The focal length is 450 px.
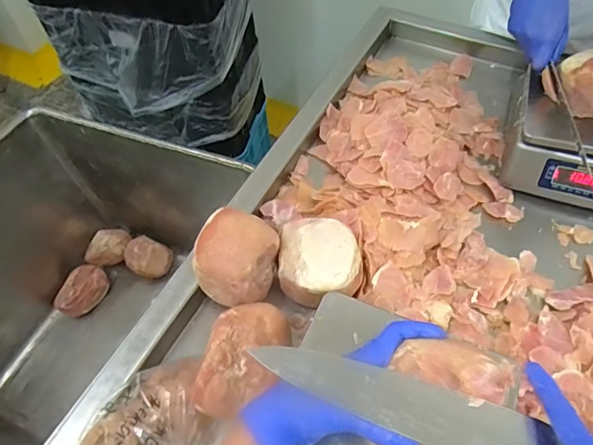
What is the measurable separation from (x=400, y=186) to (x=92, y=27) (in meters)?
1.05

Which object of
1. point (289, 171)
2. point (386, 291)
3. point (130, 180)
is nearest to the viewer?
point (386, 291)

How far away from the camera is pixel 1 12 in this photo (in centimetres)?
204.2

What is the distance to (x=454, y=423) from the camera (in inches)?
13.10

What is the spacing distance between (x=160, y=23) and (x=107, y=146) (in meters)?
0.34

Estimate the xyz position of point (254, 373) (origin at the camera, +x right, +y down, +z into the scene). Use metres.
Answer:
(-0.047, 0.170, 0.514)

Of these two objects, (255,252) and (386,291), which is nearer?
(255,252)

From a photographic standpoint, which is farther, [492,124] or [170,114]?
[170,114]

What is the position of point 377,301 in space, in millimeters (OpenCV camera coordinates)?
(112, 108, 612)

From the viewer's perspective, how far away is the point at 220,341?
52.0 centimetres

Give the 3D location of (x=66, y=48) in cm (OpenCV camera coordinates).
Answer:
(-64.9, -49.4, 134.4)

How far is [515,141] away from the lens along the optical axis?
0.72m

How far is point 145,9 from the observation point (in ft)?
3.92

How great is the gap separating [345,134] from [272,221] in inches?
8.28

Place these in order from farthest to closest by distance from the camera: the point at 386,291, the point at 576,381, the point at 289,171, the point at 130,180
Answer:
1. the point at 130,180
2. the point at 289,171
3. the point at 386,291
4. the point at 576,381

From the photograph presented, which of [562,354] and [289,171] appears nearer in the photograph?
[562,354]

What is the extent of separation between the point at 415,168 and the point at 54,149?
3.157 ft

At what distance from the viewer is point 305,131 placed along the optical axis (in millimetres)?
774

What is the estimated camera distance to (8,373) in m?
1.25

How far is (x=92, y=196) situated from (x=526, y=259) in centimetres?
118.7

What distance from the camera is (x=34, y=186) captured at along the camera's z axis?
122.5cm

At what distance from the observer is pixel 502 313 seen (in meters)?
0.60

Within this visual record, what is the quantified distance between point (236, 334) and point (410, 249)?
26.6 centimetres
